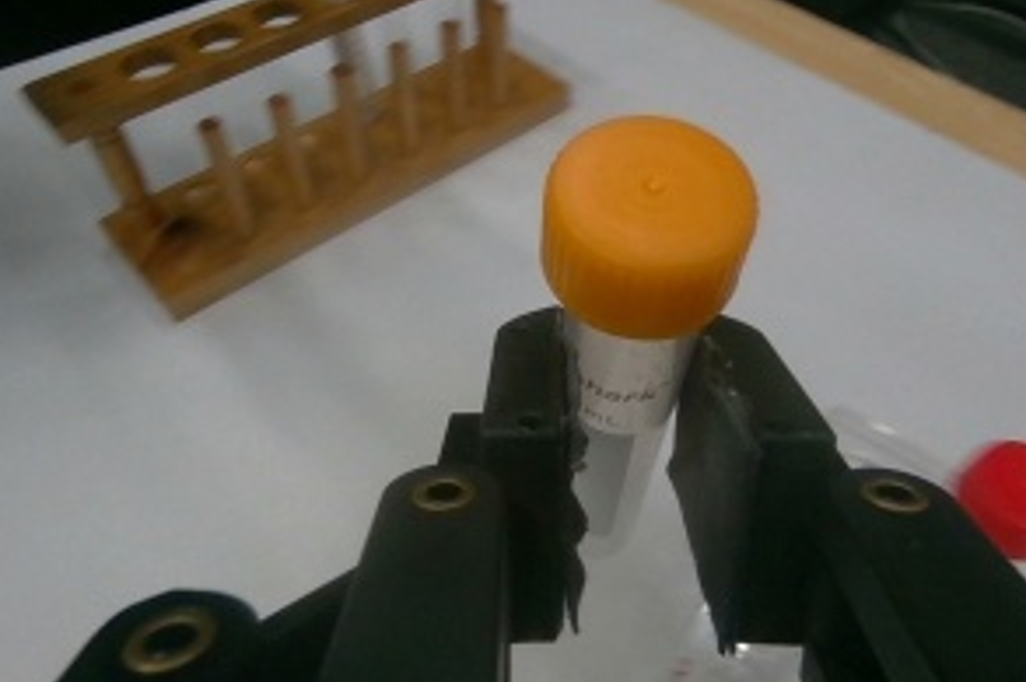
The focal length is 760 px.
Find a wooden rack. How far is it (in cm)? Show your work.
Pixel: (208, 232)
Opposite edges: (120, 194), (502, 3)
Span in pixels = √((502 - 120)² + (194 - 3)²) = 427 px
Real span ≈ 19.9 cm
Distance = focal length · real span / span in pixels = 760 · 19.9 / 427 = 35.4 cm
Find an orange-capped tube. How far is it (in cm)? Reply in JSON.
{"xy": [649, 187], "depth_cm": 5.9}
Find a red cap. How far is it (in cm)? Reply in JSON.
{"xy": [1020, 501], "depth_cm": 14.0}
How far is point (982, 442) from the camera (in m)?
0.298
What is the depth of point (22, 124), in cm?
41.1
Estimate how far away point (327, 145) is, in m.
0.384
